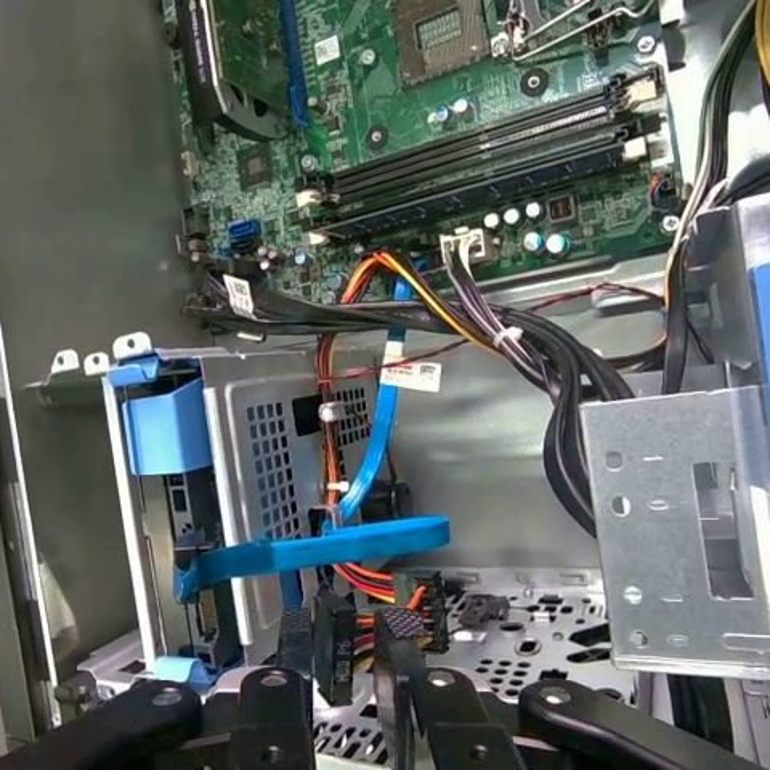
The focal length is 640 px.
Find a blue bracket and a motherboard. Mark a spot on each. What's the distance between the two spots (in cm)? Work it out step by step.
Blue bracket: at (424, 533), depth ~ 18.2 cm
Motherboard: at (491, 135), depth ~ 28.1 cm
Gap across the image ~ 16.2 cm
Depth gap = 28.1 - 18.2 = 9.9 cm
Distance = sqrt(gap across the image**2 + depth gap**2) = sqrt(16.2**2 + 9.9**2) = 19.0 cm
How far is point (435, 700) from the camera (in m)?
0.105
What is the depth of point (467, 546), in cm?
32.8
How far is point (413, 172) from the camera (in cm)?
29.9
